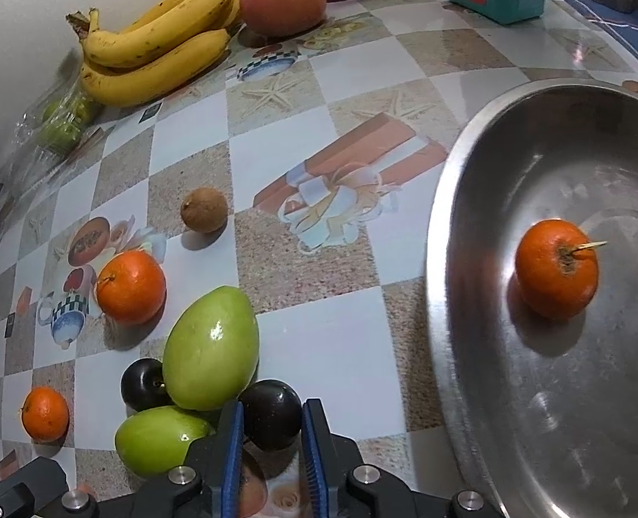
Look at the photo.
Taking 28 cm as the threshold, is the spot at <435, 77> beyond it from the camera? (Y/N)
N
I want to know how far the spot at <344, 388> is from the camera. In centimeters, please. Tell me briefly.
13.2 cm from the camera.
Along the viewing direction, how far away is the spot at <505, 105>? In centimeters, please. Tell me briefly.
That's 12.8 cm.
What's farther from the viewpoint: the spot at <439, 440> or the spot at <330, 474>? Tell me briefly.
The farther one is the spot at <439, 440>.
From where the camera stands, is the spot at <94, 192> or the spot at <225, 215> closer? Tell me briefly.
The closer one is the spot at <225, 215>.
